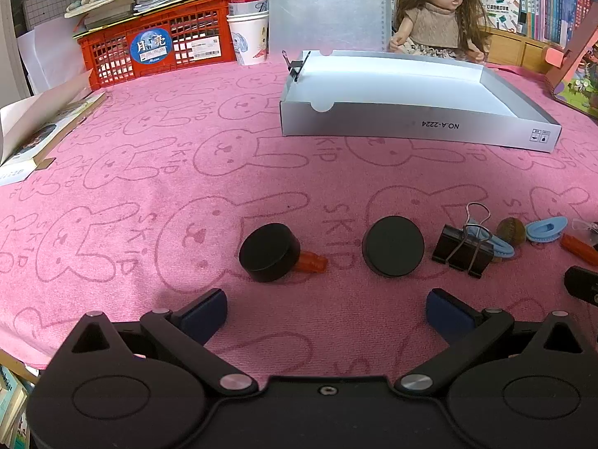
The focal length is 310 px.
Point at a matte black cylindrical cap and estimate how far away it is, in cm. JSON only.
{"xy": [392, 246], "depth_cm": 16.1}
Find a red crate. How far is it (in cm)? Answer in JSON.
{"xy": [106, 48], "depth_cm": 46.5}
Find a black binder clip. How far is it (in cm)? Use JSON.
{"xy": [466, 251], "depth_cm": 15.9}
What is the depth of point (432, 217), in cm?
20.1
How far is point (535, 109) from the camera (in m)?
0.298
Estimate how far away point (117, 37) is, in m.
0.456
